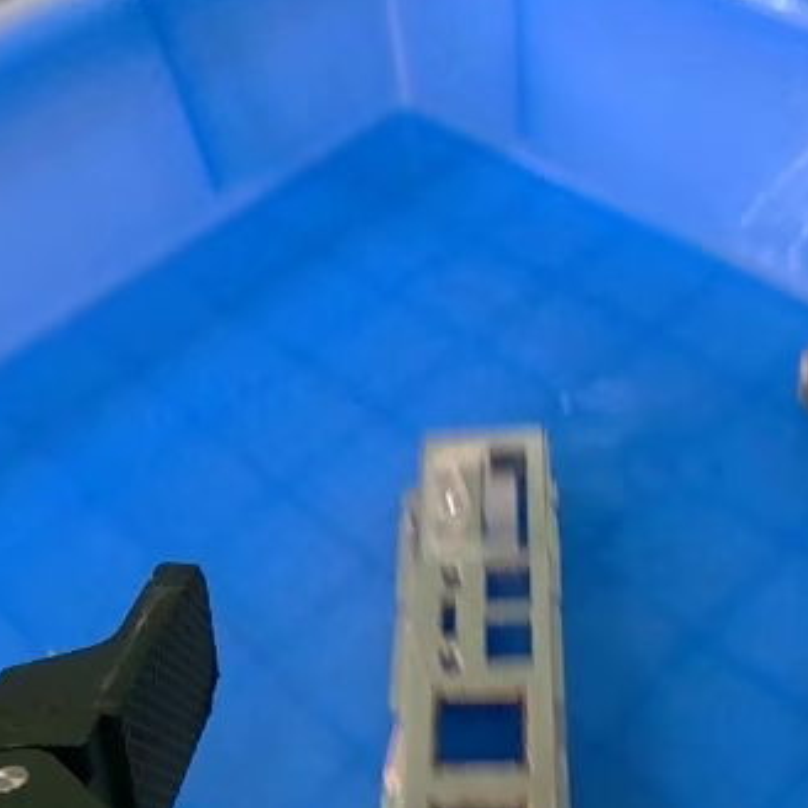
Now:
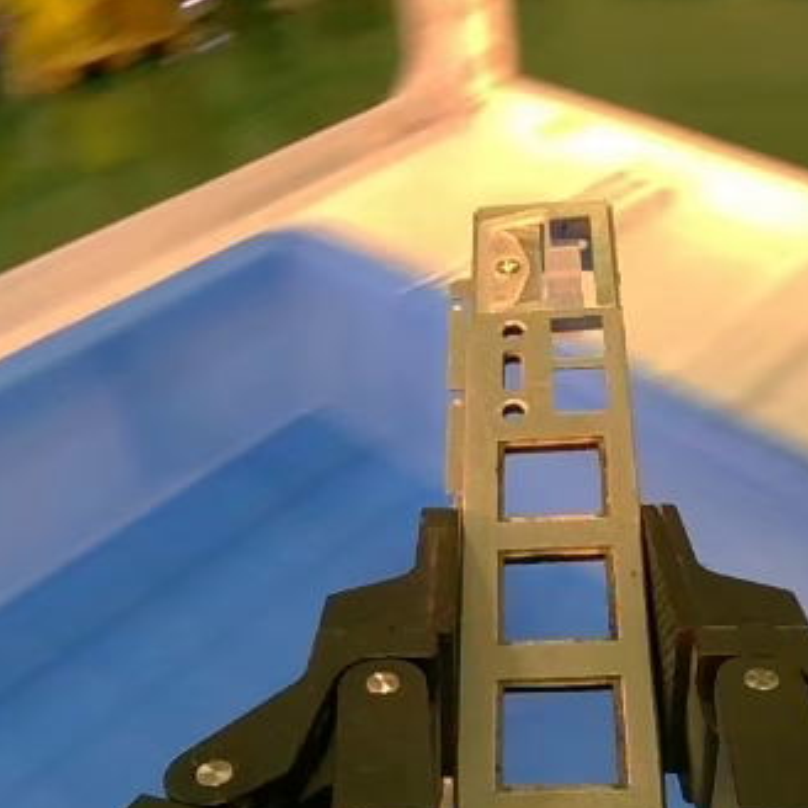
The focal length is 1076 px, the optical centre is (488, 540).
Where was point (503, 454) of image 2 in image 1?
moved
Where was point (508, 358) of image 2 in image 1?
moved
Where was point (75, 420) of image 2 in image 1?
[116, 97]
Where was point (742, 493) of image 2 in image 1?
out of view
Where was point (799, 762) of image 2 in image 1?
on the gripper
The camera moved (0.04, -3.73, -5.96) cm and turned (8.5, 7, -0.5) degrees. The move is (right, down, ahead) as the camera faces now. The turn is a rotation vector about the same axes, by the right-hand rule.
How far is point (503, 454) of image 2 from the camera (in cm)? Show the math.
In image 1: it moved, so can't triangulate
Depth by eye ~ 17.5 cm
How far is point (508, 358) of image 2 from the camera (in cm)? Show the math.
In image 1: it moved, so can't triangulate
Depth by eye ~ 18.5 cm
